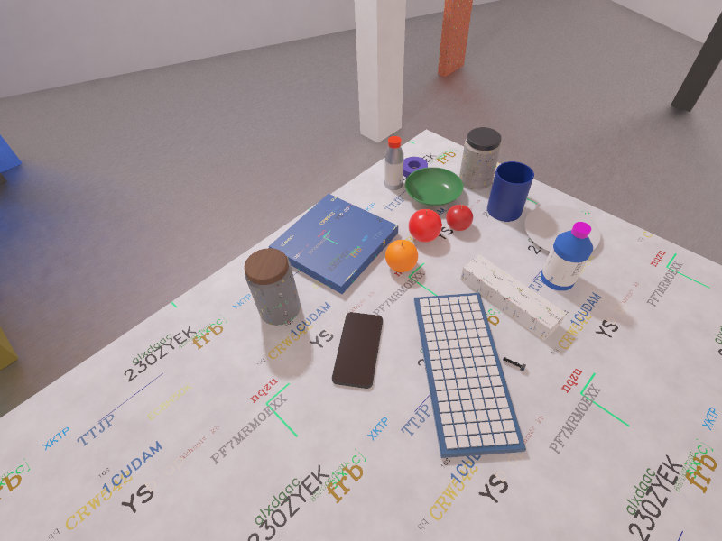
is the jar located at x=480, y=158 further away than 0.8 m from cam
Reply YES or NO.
YES.
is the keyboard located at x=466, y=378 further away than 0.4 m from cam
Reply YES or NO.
YES.
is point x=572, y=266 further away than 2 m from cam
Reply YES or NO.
NO.
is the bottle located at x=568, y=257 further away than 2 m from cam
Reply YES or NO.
NO.
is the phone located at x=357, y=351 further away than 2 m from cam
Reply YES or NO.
NO.
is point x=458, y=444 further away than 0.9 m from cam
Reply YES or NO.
NO.
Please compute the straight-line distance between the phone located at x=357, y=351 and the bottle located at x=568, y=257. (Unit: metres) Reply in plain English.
Roughly 0.422 m in a straight line.
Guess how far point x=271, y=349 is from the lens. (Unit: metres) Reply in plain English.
Point x=271, y=349 sits about 0.804 m away.
